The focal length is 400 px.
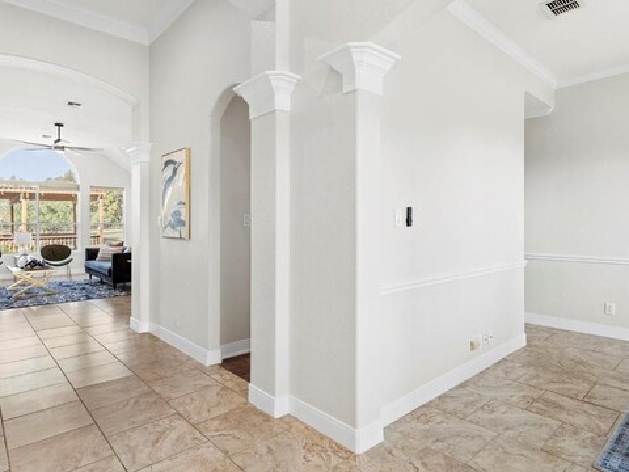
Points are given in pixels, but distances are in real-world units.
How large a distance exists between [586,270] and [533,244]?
2.13 ft

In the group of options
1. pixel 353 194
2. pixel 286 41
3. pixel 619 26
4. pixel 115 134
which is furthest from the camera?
pixel 115 134

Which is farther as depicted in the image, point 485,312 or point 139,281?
point 139,281

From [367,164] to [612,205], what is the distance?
3.81m

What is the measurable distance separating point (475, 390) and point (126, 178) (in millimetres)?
10435

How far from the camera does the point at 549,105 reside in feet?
15.4

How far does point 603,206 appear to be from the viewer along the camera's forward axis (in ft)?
15.0

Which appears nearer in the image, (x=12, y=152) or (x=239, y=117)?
(x=239, y=117)

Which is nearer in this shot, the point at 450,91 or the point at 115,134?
the point at 450,91

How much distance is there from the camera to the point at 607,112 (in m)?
4.51

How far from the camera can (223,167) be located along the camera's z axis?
3.79m

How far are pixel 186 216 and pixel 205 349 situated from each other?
1.28m

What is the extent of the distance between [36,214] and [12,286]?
9.89 feet

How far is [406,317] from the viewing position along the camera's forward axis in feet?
8.92

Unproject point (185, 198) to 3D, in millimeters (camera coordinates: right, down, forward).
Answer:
(-1274, -369, 3923)

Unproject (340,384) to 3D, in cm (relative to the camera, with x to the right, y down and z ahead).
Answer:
(15, 89, 236)

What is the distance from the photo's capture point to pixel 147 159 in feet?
15.2

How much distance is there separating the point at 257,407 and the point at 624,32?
14.8 ft

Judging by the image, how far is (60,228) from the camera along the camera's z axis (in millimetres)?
10100

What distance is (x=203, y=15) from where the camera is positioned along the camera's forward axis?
3.71 m

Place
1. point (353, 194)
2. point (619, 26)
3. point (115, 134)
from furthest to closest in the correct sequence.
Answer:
1. point (115, 134)
2. point (619, 26)
3. point (353, 194)

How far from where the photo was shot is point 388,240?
2583 millimetres

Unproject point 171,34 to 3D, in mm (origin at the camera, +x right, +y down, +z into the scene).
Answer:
(-1529, -2145, 4234)
